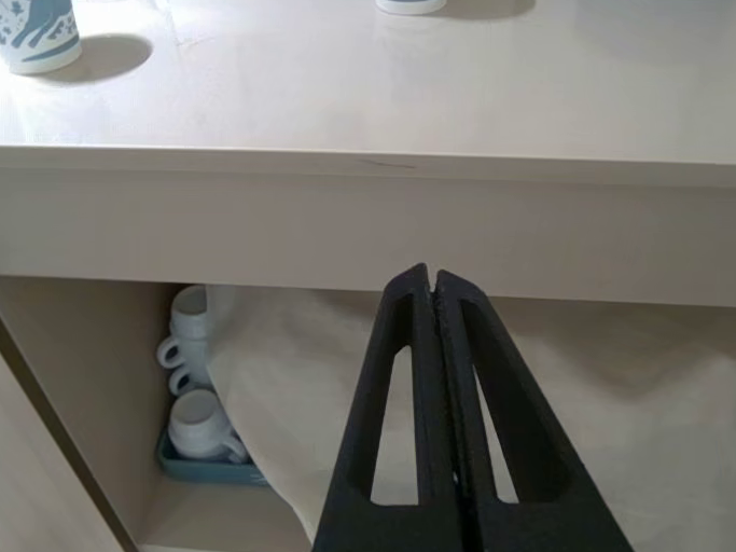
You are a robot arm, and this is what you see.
Estimate the camera's range to the point at (x=119, y=66). ~0.467 m.
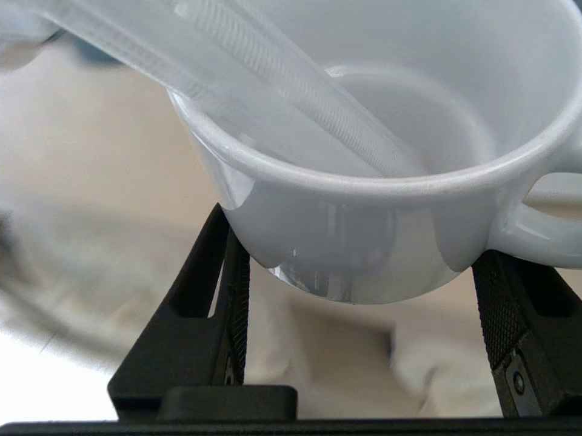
Estimate the camera's range to the point at (x=202, y=181). ~0.424 m.
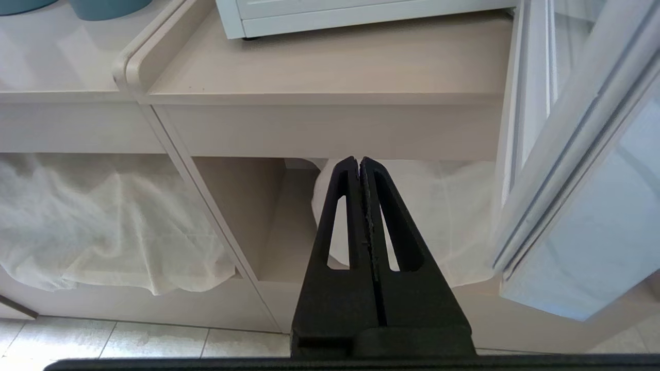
Estimate the camera's range to the point at (x=250, y=337). ~1.046 m.
